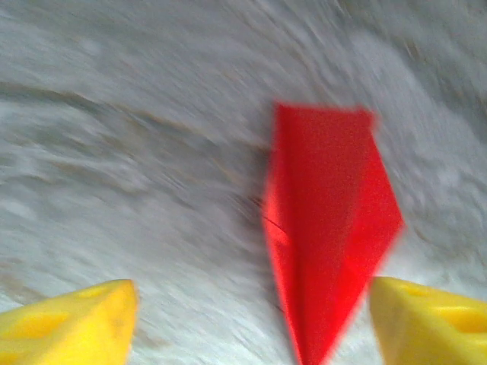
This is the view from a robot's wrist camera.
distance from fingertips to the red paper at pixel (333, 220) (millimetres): 109
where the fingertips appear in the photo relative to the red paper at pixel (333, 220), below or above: below
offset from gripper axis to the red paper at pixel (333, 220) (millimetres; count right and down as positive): (52, 31)
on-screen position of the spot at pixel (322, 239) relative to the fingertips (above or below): above
